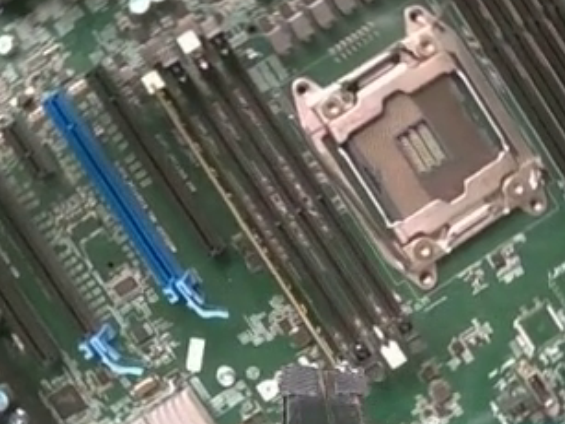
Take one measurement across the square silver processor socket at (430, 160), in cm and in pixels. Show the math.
Actual size: about 8.4 cm
Endpoints: (368, 63), (477, 234)
Apparent size = sqrt((477 - 368)^2 + (234 - 63)^2) = 203 px
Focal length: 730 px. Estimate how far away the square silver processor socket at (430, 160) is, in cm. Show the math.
Distance = focal length * actual size / apparent size = 730 * 8.4 / 203 = 30.2 cm
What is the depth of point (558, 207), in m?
0.309
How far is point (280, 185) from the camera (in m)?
0.300
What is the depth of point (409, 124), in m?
0.303
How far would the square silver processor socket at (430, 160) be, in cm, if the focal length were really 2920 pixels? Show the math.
Distance = focal length * actual size / apparent size = 2920 * 8.4 / 203 = 120.8 cm
